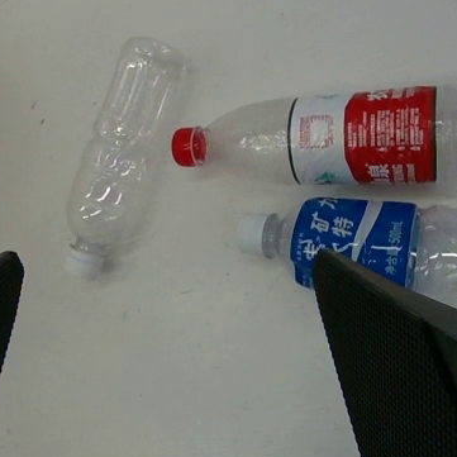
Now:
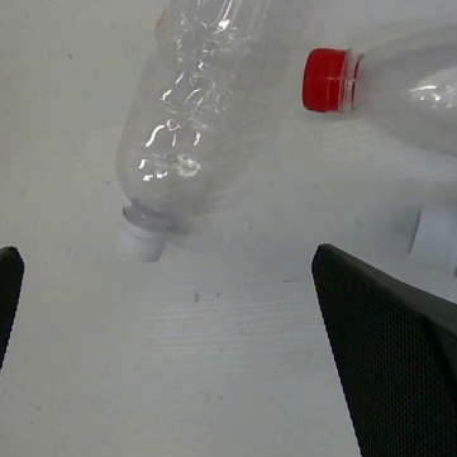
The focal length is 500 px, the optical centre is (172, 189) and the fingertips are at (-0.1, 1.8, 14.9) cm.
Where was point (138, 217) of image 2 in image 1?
[81, 247]
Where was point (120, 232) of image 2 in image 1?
[68, 259]
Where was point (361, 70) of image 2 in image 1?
[206, 138]
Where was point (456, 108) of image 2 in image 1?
[256, 151]
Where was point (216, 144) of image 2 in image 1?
[130, 194]
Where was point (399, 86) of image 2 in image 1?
[226, 143]
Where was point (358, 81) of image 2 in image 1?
[206, 145]
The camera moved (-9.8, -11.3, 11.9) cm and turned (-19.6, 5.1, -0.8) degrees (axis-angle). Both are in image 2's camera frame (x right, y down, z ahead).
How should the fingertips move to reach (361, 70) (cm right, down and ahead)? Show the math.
Same point in image 1: (206, 138)
Lens distortion: small
With the camera's turn undone = (206, 138) rotated by (19.6, -5.1, 0.8) degrees = (164, -48)
Shift in x = 164 - 361 = -197 px
Pixels from centre = 164 - 172 = -8 px
Depth = (focal length * move right - pixels from centre * move ahead) / shift = (500 * (-9.8) - (-8) * 11.9) / (-197) = (-4900 - (-95.2)) / (-197) = -4804.8 / (-197) = 24.4 cm
Right of the camera = (x - centre x) * depth / focal length = (361 - 172) * 24.4 / 500 = 9.2 cm
Down from the camera = (y - centre y) * depth / focal length = (70 - 189) * 24.4 / 500 = -5.8 cm
Offset = (right, down, depth) - fingertips = (9.2, -5.8, 24.4) - (-0.1, 1.8, 14.9) = (9.3, -7.6, 9.5) cm
Is that point where the fingertips would close? no
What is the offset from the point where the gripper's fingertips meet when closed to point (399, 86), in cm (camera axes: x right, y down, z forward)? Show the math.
Same point in image 1: (226, 143)
Lens distortion: small
With the camera's turn undone = (226, 143) rotated by (19.6, -5.1, 0.8) degrees = (186, -41)
Shift in x = 186 - 399 = -213 px
Pixels from centre = 186 - 172 = 14 px
Depth = (focal length * move right - pixels from centre * move ahead) / shift = (500 * (-9.8) - 14 * 11.9) / (-213) = (-4900 - 166.6) / (-213) = -5066.6 / (-213) = 23.8 cm
Right of the camera = (x - centre x) * depth / focal length = (399 - 172) * 23.8 / 500 = 10.8 cm
Down from the camera = (y - centre y) * depth / focal length = (86 - 189) * 23.8 / 500 = -4.9 cm
Offset = (right, down, depth) - fingertips = (10.8, -4.9, 23.8) - (-0.1, 1.8, 14.9) = (10.9, -6.7, 8.9) cm
Is that point where the fingertips would close? no
